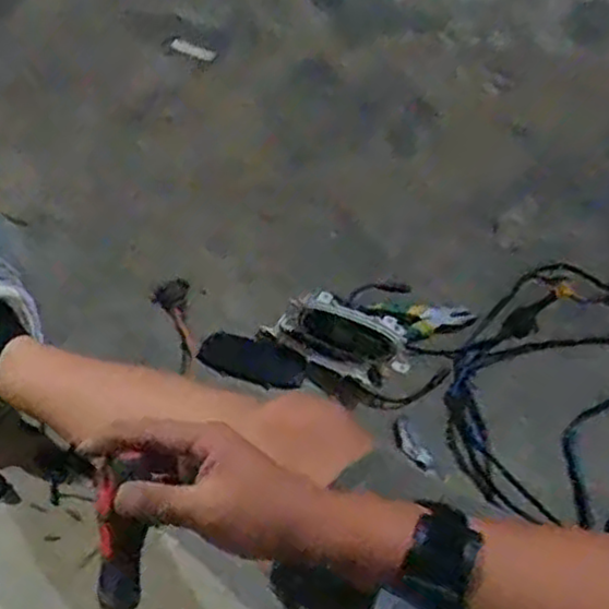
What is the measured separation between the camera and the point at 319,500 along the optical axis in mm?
464

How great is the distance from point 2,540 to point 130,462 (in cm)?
44.0

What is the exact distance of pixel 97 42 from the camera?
1075 mm

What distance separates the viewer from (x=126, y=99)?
1.106 metres

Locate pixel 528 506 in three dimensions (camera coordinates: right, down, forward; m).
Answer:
(0.253, 0.232, 0.907)

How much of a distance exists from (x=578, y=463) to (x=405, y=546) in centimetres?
55.5

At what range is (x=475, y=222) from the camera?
1.117 meters

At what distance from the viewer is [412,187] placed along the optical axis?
3.609 ft

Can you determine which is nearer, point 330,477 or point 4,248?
point 330,477

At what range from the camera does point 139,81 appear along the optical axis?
109.5cm

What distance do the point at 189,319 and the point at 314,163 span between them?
293mm

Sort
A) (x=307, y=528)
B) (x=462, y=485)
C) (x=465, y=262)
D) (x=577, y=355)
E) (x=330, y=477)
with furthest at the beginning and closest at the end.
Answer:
(x=465, y=262), (x=577, y=355), (x=462, y=485), (x=330, y=477), (x=307, y=528)

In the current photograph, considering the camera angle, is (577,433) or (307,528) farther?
(577,433)

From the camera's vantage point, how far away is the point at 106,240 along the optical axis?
103.5 centimetres

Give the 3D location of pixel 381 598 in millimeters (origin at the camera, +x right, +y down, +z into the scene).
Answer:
(43, 162, 424)

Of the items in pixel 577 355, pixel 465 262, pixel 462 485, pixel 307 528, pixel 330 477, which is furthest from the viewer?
pixel 465 262

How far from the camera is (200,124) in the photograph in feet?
3.673

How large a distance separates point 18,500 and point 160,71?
607mm

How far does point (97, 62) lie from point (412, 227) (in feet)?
1.582

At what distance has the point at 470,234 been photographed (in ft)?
3.697

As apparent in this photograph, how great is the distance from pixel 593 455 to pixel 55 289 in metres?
0.687

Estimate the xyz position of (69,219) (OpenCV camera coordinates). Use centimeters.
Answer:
(-30.4, -10.9, 100.3)

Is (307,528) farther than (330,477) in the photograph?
No
